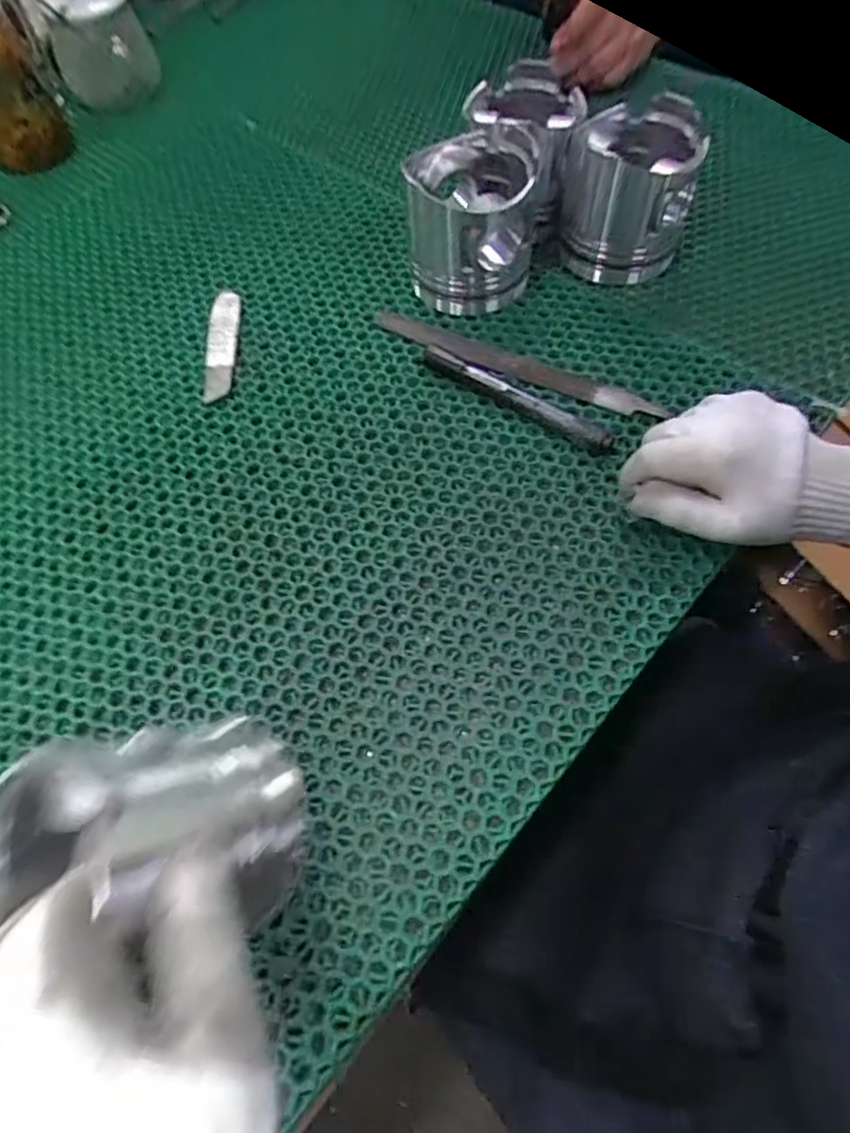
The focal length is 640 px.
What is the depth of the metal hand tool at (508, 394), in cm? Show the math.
Edge pixels: (426, 350), (611, 447)
True span across the view ≈ 14.5 cm
Span in pixels = √((611 - 426)² + (447 - 350)²) = 209 px
Depth = focal length · true span / span in pixels = 640 · 14.5 / 209 = 44.4 cm
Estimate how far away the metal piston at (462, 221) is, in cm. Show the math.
Edge pixels: (471, 131), (473, 318)
True span across the view ≈ 14.1 cm
Span in pixels = √((473 - 471)² + (318 - 131)²) = 187 px
Depth = focal length · true span / span in pixels = 640 · 14.1 / 187 = 48.3 cm
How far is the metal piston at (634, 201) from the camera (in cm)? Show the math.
Edge pixels: (662, 92), (602, 285)
True span across the view ≈ 15.7 cm
Span in pixels = √((662 - 602)² + (285 - 92)²) = 202 px
Depth = focal length · true span / span in pixels = 640 · 15.7 / 202 = 49.7 cm
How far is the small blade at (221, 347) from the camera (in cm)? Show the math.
Edge pixels: (227, 290), (216, 402)
True span across the view ≈ 8.6 cm
Span in pixels = √((227 - 216)² + (402 - 290)²) = 113 px
Depth = focal length · true span / span in pixels = 640 · 8.6 / 113 = 48.7 cm
